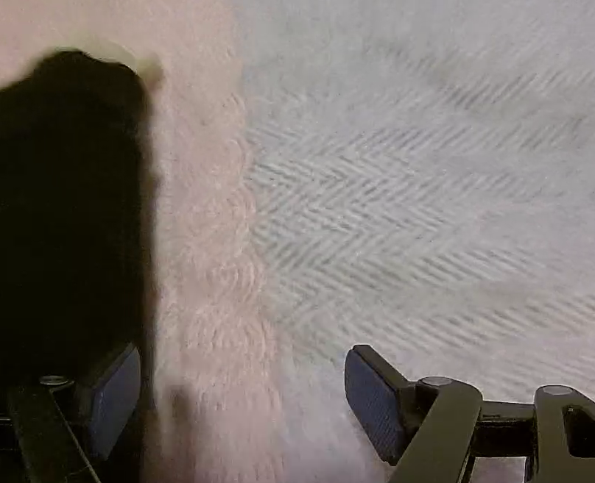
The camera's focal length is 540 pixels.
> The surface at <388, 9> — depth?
approx. 259 mm
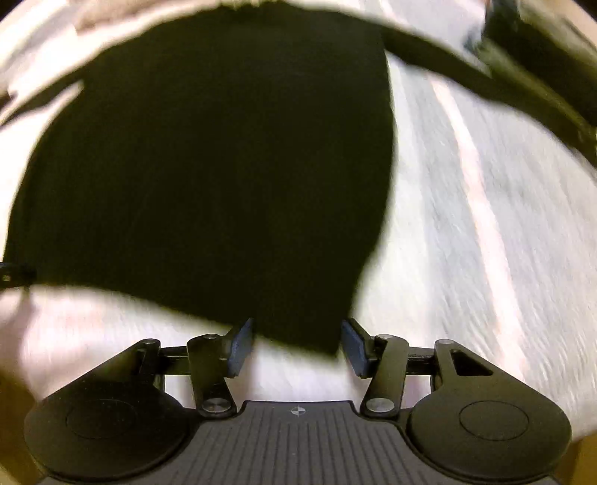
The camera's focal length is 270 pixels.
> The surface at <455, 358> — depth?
approx. 77 mm
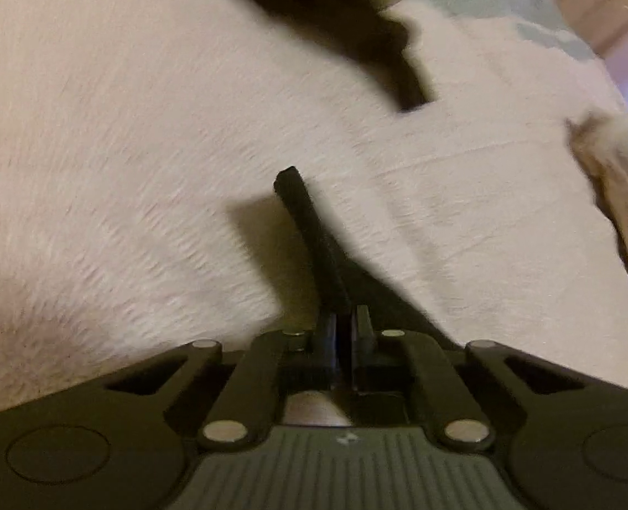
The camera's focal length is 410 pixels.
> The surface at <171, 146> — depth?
approx. 150 mm
